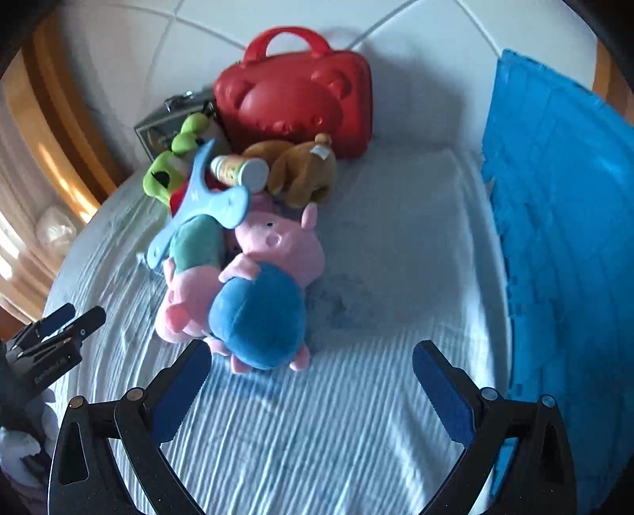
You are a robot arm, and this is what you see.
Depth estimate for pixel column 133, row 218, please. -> roughly 47.6 cm
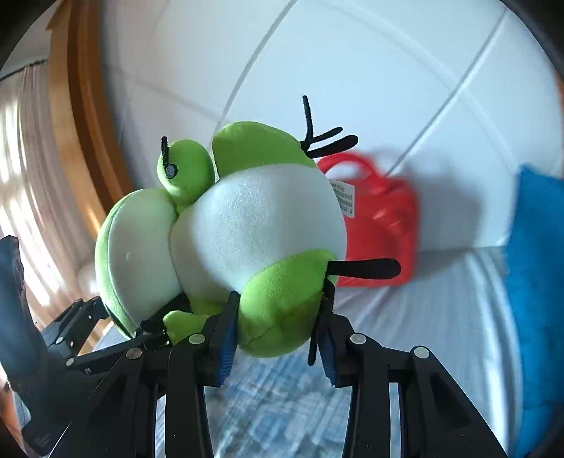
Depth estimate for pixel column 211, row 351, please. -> roughly 7.2 cm
